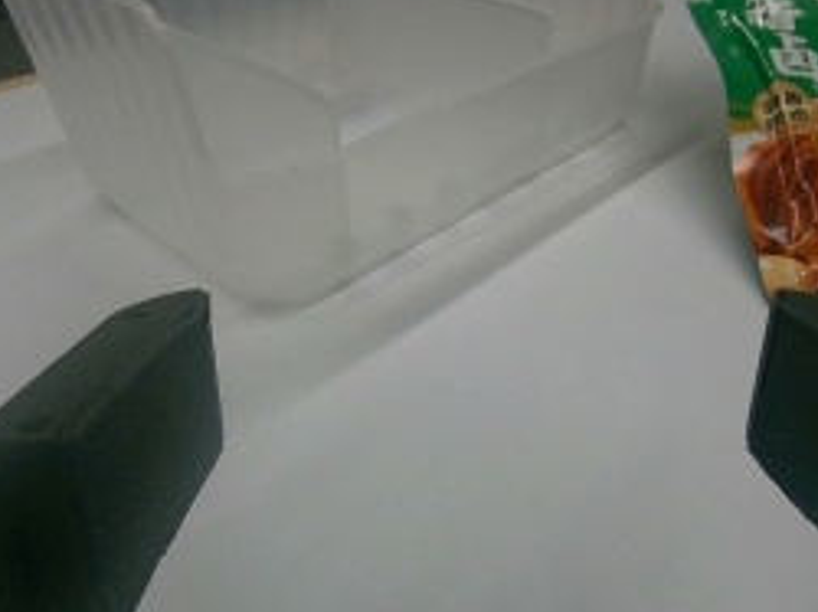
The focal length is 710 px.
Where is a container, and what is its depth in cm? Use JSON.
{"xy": [309, 103], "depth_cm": 21.0}
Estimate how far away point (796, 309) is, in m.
0.09
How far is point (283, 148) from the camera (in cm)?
21.6
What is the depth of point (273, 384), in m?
0.20
